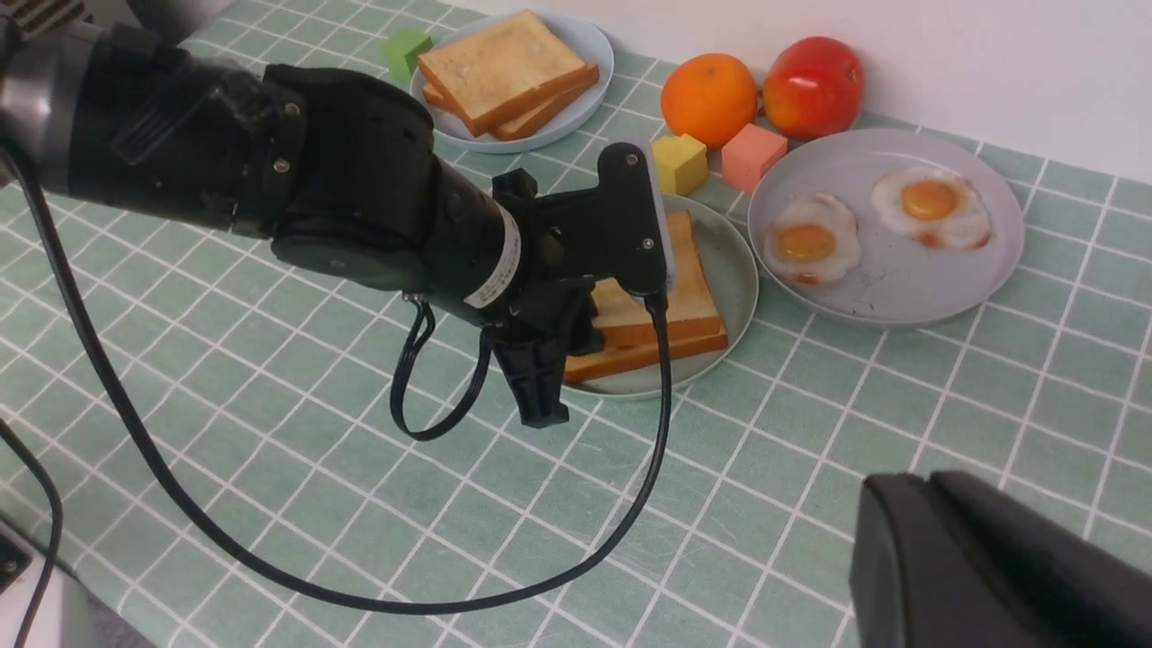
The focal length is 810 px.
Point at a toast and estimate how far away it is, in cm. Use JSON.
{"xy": [506, 68], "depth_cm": 73.0}
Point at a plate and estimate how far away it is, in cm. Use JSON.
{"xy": [913, 284], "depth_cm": 56.8}
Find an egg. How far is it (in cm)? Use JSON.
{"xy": [925, 201], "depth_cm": 60.1}
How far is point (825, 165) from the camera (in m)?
0.636
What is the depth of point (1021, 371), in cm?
52.1
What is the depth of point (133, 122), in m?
0.272
